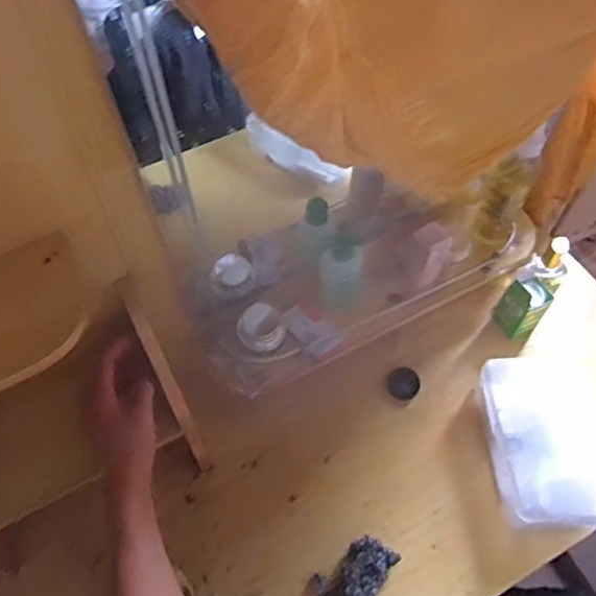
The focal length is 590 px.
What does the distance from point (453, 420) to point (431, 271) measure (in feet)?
0.61

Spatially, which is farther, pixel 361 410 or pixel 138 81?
pixel 361 410

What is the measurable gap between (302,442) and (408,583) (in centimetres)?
18.2

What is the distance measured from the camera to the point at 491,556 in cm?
67.8

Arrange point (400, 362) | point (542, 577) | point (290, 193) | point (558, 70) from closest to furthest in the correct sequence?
point (558, 70) → point (400, 362) → point (290, 193) → point (542, 577)

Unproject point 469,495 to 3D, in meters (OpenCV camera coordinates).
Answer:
(0.191, 0.219, 0.709)

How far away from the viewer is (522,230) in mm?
765

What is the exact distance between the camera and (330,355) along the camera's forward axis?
25.87 inches

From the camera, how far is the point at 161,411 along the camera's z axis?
55.6 centimetres

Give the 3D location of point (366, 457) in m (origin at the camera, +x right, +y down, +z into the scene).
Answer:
(0.080, 0.186, 0.731)

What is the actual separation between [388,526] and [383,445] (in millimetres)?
91

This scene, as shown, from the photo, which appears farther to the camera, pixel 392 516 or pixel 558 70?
pixel 392 516

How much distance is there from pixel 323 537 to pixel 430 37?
540mm

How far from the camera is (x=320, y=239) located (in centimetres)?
65.5

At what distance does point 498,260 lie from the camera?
72.5cm

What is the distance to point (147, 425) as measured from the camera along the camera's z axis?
0.52m

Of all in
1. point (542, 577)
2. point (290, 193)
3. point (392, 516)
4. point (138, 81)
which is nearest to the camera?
point (138, 81)

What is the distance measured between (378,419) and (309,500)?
4.96 inches

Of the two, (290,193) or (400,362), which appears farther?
(290,193)

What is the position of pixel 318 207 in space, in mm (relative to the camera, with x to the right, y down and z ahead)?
(22, -98, 630)

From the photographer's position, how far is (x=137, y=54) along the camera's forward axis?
1.119 ft

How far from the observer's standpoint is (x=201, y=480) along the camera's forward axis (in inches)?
27.93

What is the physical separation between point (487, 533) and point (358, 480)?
0.15m
